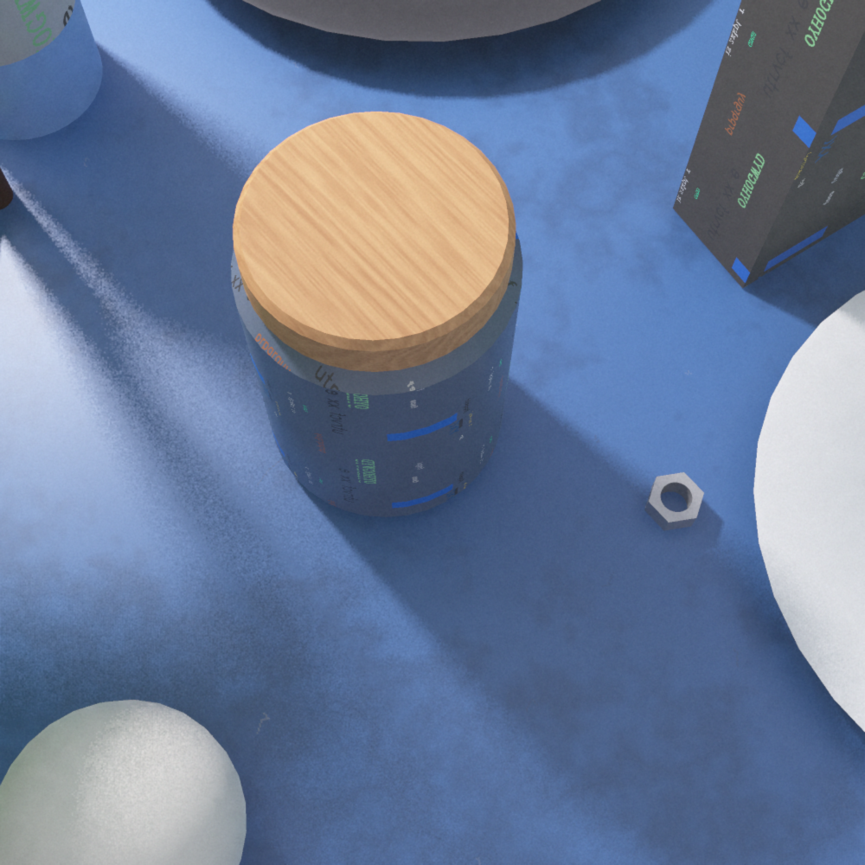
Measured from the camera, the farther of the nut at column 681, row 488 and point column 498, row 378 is the nut at column 681, row 488.
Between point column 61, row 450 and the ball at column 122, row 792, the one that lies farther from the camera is point column 61, row 450.
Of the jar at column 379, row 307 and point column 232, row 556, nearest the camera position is the jar at column 379, row 307.
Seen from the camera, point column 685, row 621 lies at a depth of 38.1 centimetres.
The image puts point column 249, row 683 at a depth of 37.2 centimetres.
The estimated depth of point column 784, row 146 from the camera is 36.5 centimetres.
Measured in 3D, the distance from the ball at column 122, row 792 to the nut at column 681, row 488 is 19.9 centimetres.
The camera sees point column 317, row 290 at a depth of 29.4 centimetres.
